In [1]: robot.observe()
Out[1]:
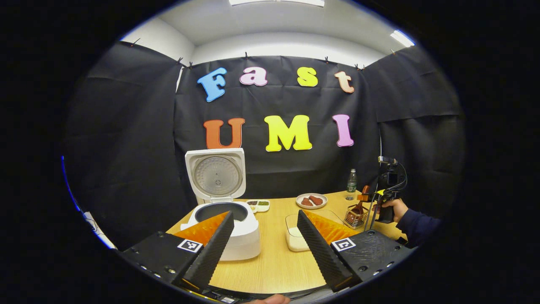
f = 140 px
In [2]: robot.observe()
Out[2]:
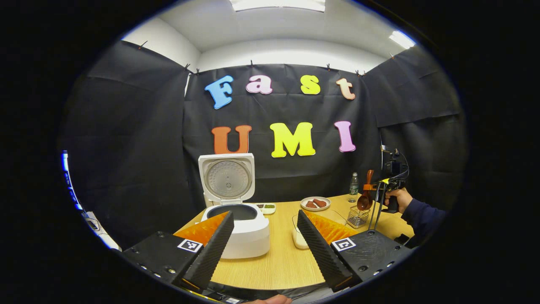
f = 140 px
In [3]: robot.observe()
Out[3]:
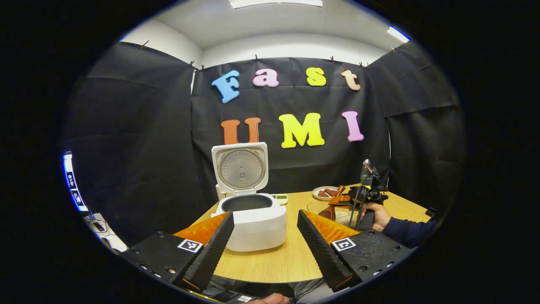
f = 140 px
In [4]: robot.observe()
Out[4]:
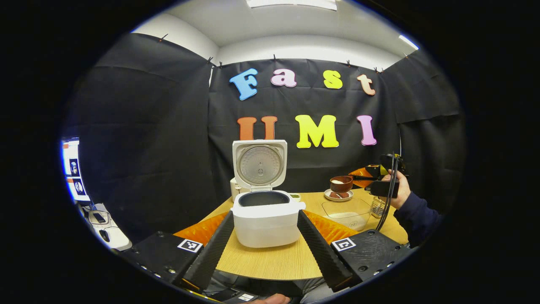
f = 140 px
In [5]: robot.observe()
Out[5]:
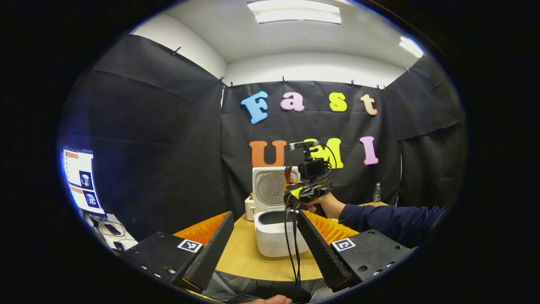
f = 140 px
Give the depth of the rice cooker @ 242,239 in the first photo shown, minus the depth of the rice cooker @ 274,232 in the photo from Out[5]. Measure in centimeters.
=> -7.2 centimetres
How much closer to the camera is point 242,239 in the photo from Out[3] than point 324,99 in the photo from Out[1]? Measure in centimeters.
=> 63.9 centimetres
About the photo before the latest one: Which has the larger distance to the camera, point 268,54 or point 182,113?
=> Point 268,54
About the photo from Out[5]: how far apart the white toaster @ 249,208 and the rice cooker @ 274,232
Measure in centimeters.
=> 41.2 centimetres
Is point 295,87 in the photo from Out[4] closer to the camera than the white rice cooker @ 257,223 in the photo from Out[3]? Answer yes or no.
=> No
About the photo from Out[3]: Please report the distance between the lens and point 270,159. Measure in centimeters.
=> 99.0 centimetres
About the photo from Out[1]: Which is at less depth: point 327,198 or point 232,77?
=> Point 327,198
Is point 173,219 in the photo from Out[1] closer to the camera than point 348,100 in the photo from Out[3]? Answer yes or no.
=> Yes
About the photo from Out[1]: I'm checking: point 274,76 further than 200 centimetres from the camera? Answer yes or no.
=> No
